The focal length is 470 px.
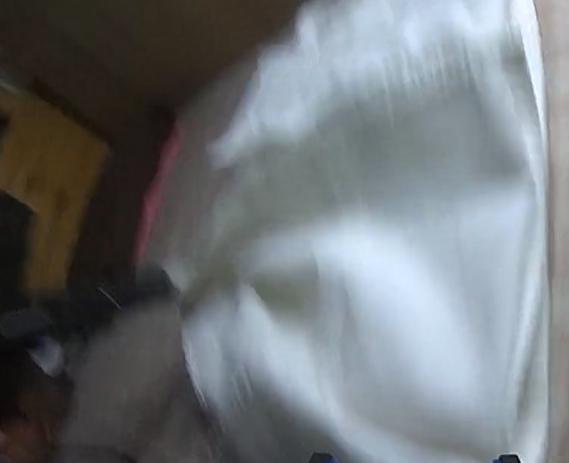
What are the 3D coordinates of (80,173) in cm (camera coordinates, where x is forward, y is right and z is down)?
(82.9, -39.1, -12.7)

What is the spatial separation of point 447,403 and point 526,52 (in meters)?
0.177

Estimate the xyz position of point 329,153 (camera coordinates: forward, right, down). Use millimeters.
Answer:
(259, 23, -43)

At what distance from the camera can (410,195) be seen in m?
0.215

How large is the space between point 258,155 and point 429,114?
0.117m

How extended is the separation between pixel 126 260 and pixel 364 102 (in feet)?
1.259

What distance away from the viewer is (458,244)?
0.609 ft

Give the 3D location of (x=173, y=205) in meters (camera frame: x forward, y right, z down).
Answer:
(0.551, -0.133, -0.035)

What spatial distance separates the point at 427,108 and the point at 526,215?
8.1 centimetres

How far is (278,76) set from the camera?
14.48 inches

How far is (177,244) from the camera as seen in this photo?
48.7 centimetres

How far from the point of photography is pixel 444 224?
195mm

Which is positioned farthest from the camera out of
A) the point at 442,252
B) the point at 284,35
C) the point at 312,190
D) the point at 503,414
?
the point at 284,35

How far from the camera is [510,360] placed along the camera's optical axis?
14.7 centimetres

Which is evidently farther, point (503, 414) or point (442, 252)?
point (442, 252)

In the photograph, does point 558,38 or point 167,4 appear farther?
point 167,4

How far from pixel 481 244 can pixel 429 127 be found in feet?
0.233

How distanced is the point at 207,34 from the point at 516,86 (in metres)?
0.442

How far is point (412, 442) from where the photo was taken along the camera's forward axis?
0.507 ft

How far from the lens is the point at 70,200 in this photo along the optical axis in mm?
815

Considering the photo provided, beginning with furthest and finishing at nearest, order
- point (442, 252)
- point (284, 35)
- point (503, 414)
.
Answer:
point (284, 35) > point (442, 252) > point (503, 414)

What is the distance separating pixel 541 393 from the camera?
140 mm
